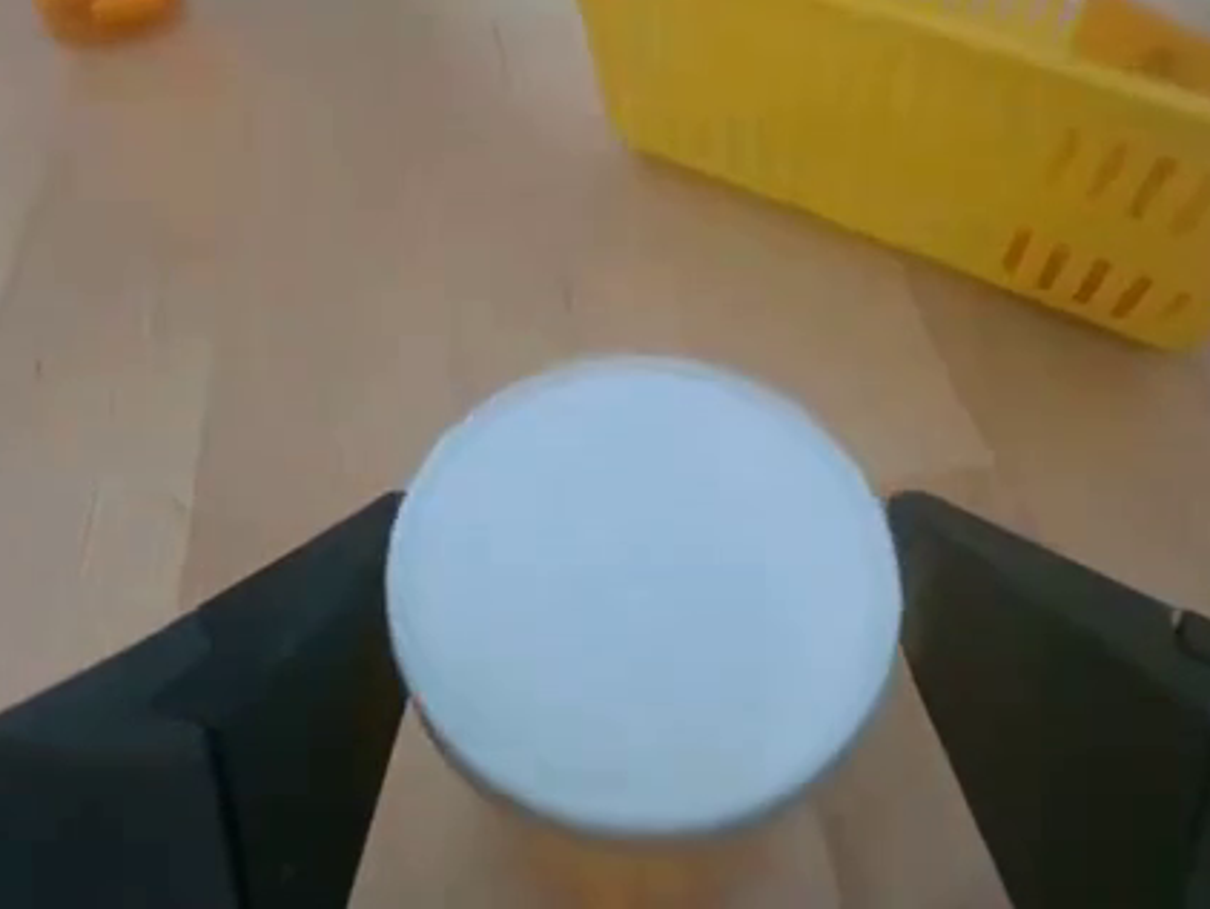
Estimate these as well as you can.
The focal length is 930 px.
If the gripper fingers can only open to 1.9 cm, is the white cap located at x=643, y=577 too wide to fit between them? yes
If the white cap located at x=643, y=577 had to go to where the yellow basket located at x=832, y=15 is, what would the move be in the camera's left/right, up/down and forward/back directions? right by 3.7 cm, up by 7.9 cm and forward by 7.3 cm
